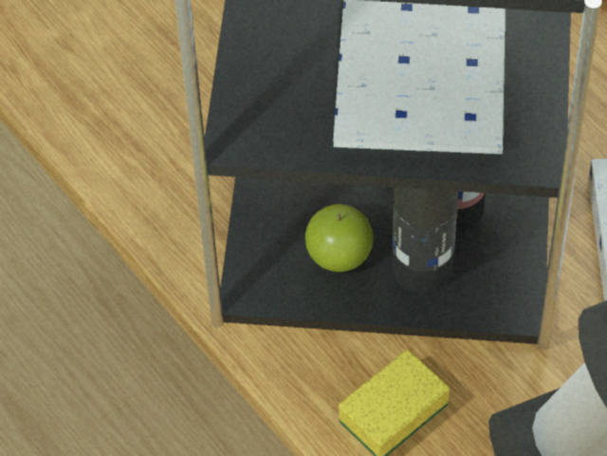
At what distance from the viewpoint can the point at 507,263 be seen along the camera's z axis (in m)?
2.063

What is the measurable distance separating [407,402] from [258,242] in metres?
0.241

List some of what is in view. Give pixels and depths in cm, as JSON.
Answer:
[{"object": "sponge", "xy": [394, 404], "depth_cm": 195.7}]

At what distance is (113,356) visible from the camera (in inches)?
109.26

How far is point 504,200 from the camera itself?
2105 millimetres

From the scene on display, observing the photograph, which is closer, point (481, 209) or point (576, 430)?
point (576, 430)

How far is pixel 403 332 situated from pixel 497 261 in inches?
4.75

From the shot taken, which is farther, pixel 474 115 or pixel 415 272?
pixel 415 272

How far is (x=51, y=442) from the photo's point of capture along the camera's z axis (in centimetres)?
270.6

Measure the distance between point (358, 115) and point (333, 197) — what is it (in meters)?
0.278

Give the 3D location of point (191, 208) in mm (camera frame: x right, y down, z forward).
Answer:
(-115, -20, 2126)

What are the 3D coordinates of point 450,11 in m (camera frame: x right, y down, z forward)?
(0.134, -0.197, 1.906)

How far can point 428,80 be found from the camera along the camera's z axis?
1.863 m

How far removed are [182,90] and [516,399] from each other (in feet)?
1.648

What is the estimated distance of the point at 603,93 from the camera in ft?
7.205

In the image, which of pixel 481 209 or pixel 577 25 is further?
pixel 577 25

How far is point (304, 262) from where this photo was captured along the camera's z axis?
6.787ft

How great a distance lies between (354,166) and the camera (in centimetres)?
182.4
